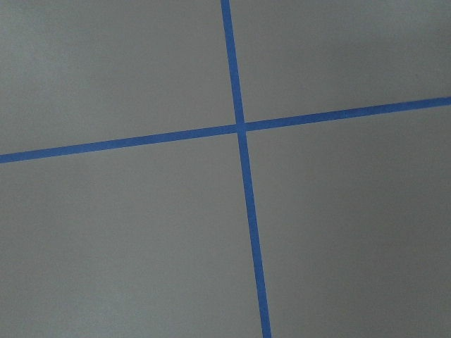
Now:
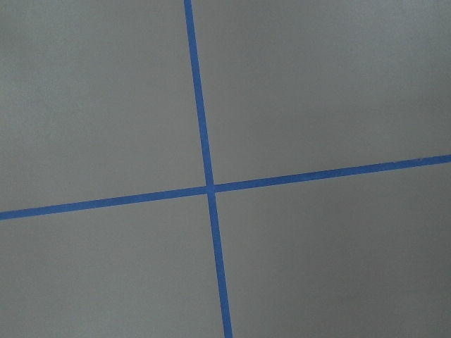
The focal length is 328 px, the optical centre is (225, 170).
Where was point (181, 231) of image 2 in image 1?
[209, 173]
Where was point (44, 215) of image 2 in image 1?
[58, 156]
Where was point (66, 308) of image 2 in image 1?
[86, 255]
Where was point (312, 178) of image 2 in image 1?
[354, 115]
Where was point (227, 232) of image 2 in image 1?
[259, 174]
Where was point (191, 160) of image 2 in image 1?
[219, 95]
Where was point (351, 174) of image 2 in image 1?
[398, 111]
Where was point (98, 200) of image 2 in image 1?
[117, 139]
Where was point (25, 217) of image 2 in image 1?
[38, 159]
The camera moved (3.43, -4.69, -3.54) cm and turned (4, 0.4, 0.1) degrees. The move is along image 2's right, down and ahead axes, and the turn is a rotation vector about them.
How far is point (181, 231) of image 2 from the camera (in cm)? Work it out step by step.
In image 1: (209, 173)
Lens distortion: small
With the camera's turn undone = (209, 173) rotated by (-4, -0.4, -0.1) degrees = (207, 196)
Parallax in y = 196 − 231 = -35 px
Pixels from centre = 196 − 170 = 26 px
Depth = (focal length × move down − pixels from centre × move ahead) ÷ parallax = (328 × (-4.69) − 26 × (-3.54)) ÷ (-35) = (-1538.32 − (-92.04)) ÷ (-35) = -1446.28 ÷ (-35) = 41.3 cm
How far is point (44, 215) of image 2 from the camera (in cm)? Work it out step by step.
In image 1: (58, 156)
Lens distortion: small
With the camera's turn undone = (58, 156) rotated by (-4, -0.4, -0.1) degrees = (55, 179)
Parallax in y = 179 − 215 = -36 px
Pixels from centre = 179 − 170 = 9 px
Depth = (focal length × move down − pixels from centre × move ahead) ÷ parallax = (328 × (-4.69) − 9 × (-3.54)) ÷ (-36) = (-1538.32 − (-31.86)) ÷ (-36) = -1506.46 ÷ (-36) = 41.8 cm
